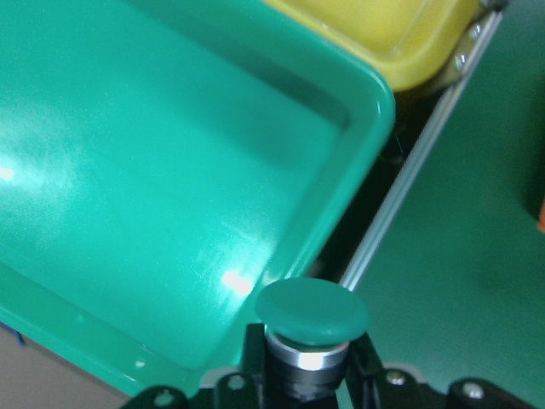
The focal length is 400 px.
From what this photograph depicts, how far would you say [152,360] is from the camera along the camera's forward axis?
0.900 feet

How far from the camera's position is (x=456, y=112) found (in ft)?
0.696

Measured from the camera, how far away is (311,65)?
229 millimetres

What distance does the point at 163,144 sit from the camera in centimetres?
25.8

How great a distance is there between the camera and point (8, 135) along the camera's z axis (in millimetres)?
265

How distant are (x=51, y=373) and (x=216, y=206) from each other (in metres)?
0.179

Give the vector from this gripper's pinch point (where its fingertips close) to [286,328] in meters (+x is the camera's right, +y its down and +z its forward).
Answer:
(-0.008, -0.018, -0.033)

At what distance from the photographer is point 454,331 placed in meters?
0.217

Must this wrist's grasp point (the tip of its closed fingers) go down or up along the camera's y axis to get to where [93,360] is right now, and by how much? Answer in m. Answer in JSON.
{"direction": "down", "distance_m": 0.045}

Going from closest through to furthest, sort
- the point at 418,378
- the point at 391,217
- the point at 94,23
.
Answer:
the point at 418,378 < the point at 391,217 < the point at 94,23

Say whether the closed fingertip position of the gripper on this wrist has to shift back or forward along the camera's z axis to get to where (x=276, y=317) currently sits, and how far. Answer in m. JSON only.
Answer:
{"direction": "back", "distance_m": 0.029}

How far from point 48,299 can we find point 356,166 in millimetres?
226

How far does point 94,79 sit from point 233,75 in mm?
91

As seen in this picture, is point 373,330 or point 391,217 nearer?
point 391,217

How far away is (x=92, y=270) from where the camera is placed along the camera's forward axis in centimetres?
27.4

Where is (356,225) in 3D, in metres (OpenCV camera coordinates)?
(0.054, 0.014, 0.262)

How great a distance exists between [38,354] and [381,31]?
326mm

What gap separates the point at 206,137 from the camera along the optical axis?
255 millimetres

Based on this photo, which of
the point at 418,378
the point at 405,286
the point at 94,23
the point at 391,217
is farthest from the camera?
the point at 94,23

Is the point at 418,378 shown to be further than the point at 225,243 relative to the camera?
No

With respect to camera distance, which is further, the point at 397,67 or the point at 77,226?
the point at 77,226

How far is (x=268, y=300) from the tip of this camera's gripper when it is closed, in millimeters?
34

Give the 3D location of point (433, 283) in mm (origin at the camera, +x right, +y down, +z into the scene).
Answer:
(86, 43, 214)

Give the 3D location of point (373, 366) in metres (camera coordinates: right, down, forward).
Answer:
(0.030, 0.050, 0.122)

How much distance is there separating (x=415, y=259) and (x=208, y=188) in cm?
13.4

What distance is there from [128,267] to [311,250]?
0.129m

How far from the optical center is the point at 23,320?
261 millimetres
